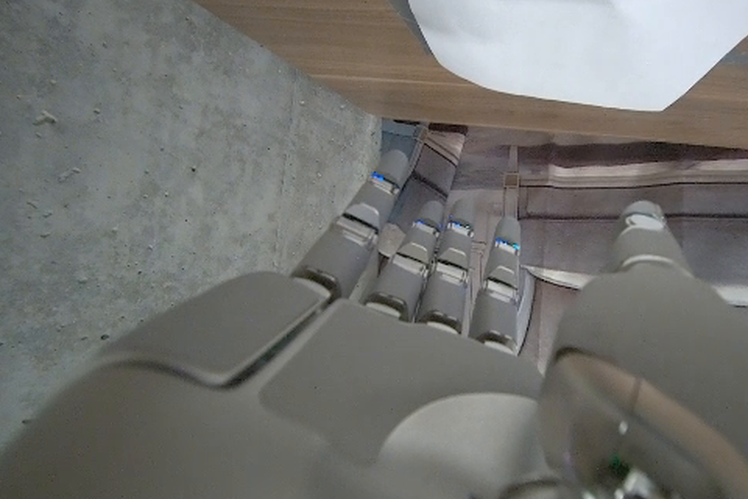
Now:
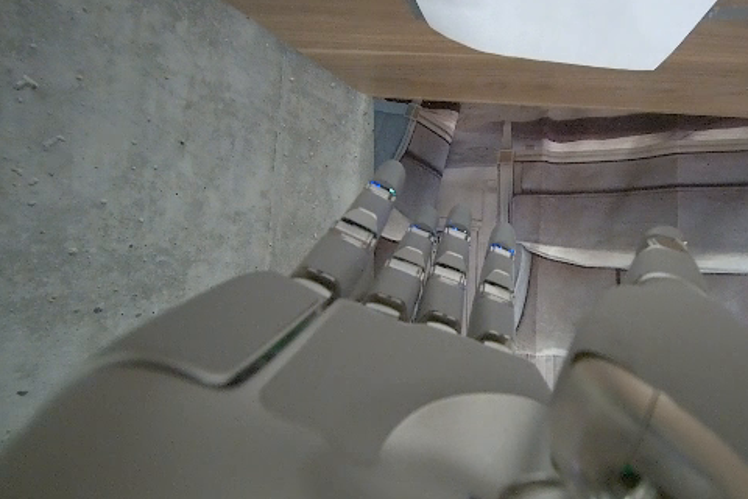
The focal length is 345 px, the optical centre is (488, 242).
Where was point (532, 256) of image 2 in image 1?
[535, 280]
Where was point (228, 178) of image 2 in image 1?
[237, 202]
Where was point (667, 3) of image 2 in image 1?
[676, 56]
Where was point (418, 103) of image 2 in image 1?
[425, 125]
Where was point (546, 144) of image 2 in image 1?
[551, 169]
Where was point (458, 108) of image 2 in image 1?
[465, 131]
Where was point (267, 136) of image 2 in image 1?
[276, 159]
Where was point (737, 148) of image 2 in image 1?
[743, 180]
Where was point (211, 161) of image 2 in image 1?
[220, 186]
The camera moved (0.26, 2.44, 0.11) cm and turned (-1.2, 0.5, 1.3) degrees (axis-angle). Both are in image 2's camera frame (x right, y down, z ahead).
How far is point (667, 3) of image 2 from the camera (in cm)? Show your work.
In image 1: (676, 56)
Lens distortion: small, but non-square pixels can throw off triangulation
Estimated depth ≈ 24.0 cm
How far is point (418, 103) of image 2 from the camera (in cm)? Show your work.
In image 1: (425, 125)
Lens distortion: small, but non-square pixels can throw off triangulation
Estimated depth ≈ 62.1 cm
